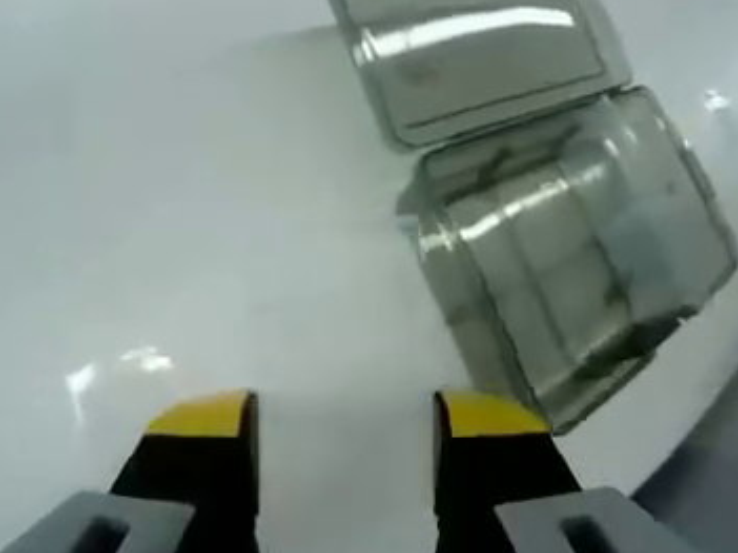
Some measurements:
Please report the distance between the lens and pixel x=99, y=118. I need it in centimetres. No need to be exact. 18 centimetres
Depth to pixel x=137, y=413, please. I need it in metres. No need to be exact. 0.16 metres
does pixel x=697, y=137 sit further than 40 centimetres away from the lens No
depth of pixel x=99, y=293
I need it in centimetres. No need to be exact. 17 centimetres
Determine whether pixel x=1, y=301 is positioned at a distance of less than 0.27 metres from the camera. Yes
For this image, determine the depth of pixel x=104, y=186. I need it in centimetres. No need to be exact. 18 centimetres
